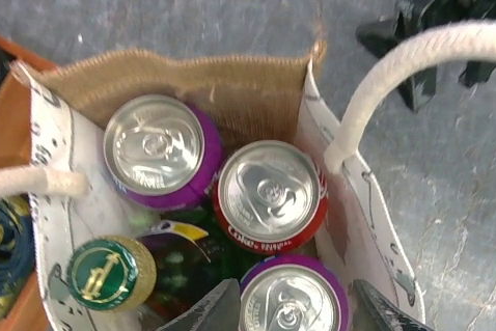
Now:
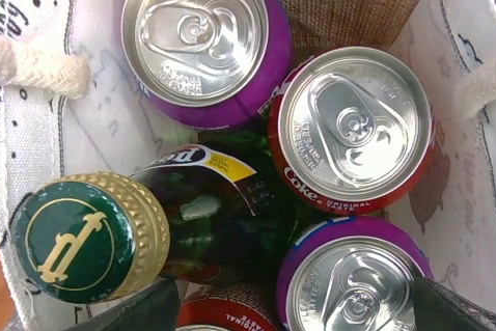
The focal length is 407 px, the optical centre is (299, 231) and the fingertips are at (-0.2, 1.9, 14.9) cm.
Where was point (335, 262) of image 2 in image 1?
[268, 287]
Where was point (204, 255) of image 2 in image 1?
[178, 292]
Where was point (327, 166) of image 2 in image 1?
[256, 221]
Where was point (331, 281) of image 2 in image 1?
[267, 301]
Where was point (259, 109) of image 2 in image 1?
[205, 190]
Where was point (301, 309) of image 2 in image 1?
[249, 326]
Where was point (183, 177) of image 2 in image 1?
[158, 240]
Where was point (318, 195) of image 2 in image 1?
[254, 242]
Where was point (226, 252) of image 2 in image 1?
[192, 290]
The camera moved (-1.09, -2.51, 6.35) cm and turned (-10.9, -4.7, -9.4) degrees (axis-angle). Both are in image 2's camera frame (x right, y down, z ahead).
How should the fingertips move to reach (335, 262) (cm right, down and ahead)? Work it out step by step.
Same point in image 1: (268, 287)
Lens distortion: small
With the camera's turn undone = (268, 287) rotated by (10.9, 4.7, 9.4) degrees = (299, 206)
Parallax in y = 206 − 262 = -56 px
Pixels from centre = 206 − 231 = -25 px
Depth = (focal length × move down − pixels from centre × move ahead) ÷ parallax = (407 × (-2.51) − (-25) × 6.35) ÷ (-56) = (-1021.57 − (-158.75)) ÷ (-56) = -862.82 ÷ (-56) = 15.4 cm
Right of the camera = (x − centre x) × depth ÷ focal length = (335 − 299) × 15.4 ÷ 407 = 1.4 cm
Down from the camera = (y − centre y) × depth ÷ focal length = (262 − 231) × 15.4 ÷ 407 = 1.2 cm
From the fingertips = (right, down, depth) − fingertips = (1.4, 1.2, 15.4) − (-0.2, 1.9, 14.9) = (1.6, -0.7, 0.5) cm
Between the fingers? maybe
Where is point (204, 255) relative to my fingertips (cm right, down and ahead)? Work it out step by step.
Same point in image 1: (178, 292)
Lens distortion: small
With the camera's turn undone = (178, 292) rotated by (10.9, 4.7, 9.4) degrees = (212, 197)
Parallax in y = 197 − 255 = -58 px
Pixels from centre = 197 − 231 = -34 px
Depth = (focal length × move down − pixels from centre × move ahead) ÷ parallax = (407 × (-2.51) − (-34) × 6.35) ÷ (-58) = (-1021.57 − (-215.9)) ÷ (-58) = -805.67 ÷ (-58) = 13.9 cm
Right of the camera = (x − centre x) × depth ÷ focal length = (204 − 299) × 13.9 ÷ 407 = -3.2 cm
Down from the camera = (y − centre y) × depth ÷ focal length = (255 − 231) × 13.9 ÷ 407 = 0.8 cm
From the fingertips = (right, down, depth) − fingertips = (-3.2, 0.8, 13.9) − (-0.2, 1.9, 14.9) = (-3.0, -1.1, -1.0) cm
Between the fingers? maybe
